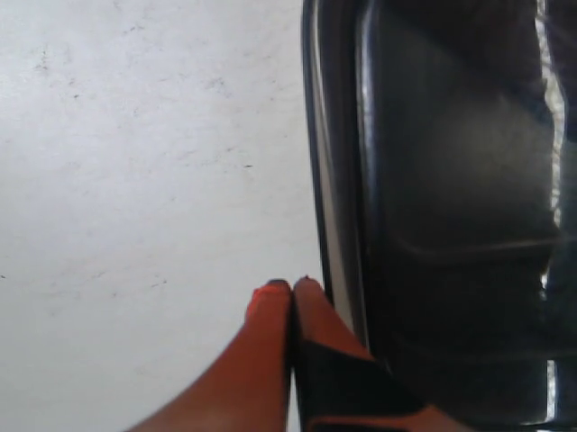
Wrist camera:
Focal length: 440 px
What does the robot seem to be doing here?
Possibly reaching for the black object's edge

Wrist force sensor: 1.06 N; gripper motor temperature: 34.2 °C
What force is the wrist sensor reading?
1.06 N

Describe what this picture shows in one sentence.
A red and black gripper is held over a scuffed white surface, next to a shiny black container-like object with a raised rim.

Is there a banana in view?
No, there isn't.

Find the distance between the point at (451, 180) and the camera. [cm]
approx. 17.9 centimetres

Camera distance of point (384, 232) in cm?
approx. 19.0 centimetres

